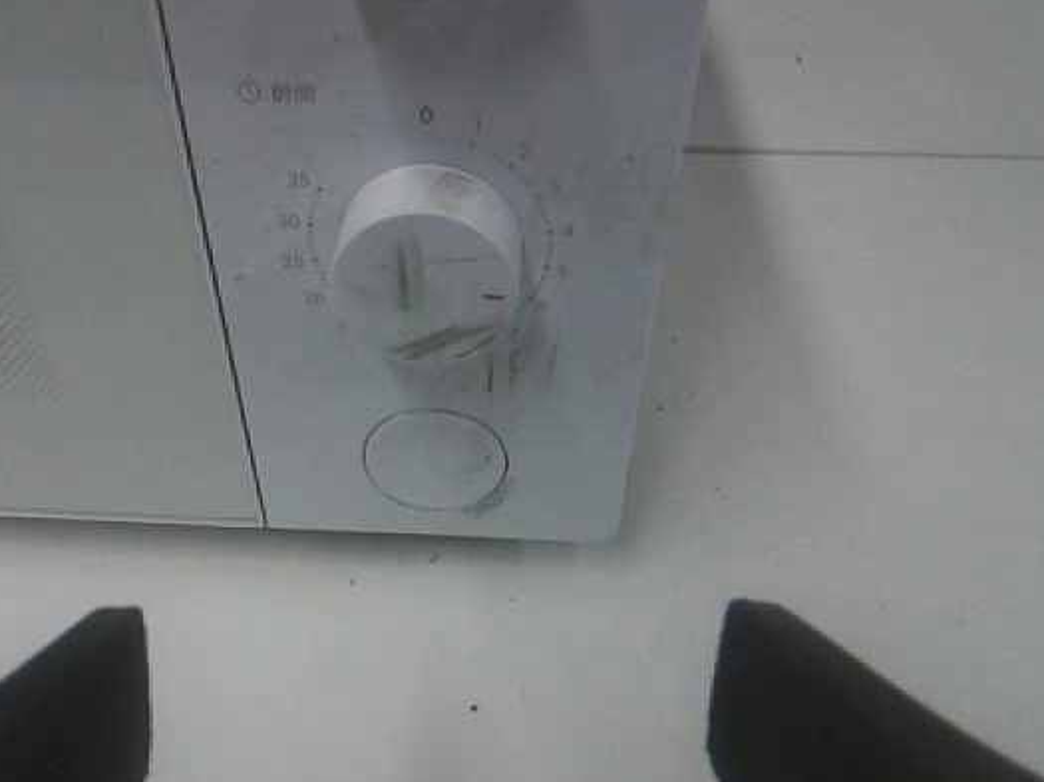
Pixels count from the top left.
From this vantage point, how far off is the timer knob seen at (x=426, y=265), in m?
0.184 m.
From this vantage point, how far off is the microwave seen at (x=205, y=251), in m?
0.207 m.
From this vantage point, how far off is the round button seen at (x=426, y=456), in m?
0.241 m.
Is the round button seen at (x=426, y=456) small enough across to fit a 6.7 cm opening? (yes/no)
yes
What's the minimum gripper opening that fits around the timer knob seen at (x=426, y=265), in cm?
The timer knob seen at (x=426, y=265): about 3.5 cm.
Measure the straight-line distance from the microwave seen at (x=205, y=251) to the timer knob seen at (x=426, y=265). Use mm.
I get 52 mm.
